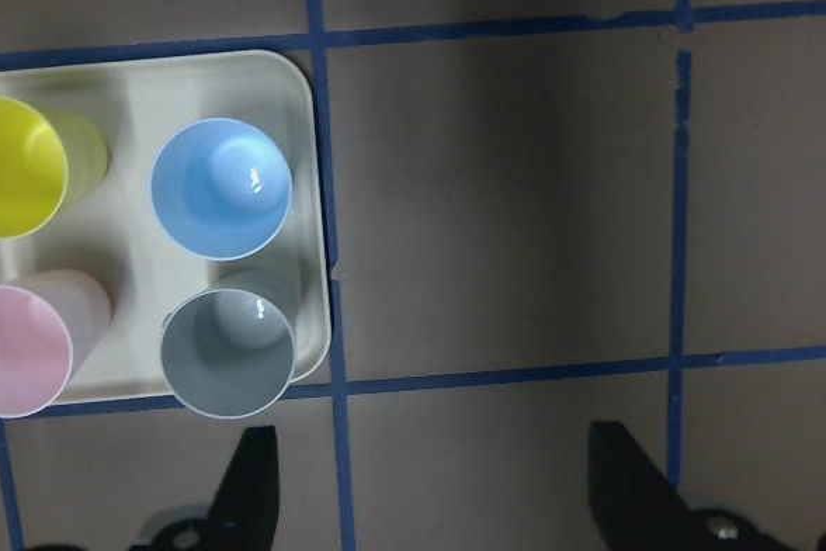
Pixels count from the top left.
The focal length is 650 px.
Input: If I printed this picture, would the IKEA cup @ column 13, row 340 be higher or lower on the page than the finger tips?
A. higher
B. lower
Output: A
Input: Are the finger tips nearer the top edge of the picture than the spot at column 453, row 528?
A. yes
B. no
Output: A
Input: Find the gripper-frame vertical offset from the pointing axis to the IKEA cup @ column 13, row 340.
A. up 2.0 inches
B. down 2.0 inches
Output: B
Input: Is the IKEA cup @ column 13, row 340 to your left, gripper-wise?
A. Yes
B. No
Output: A
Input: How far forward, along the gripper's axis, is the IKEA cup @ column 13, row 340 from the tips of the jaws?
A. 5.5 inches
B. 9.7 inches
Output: B
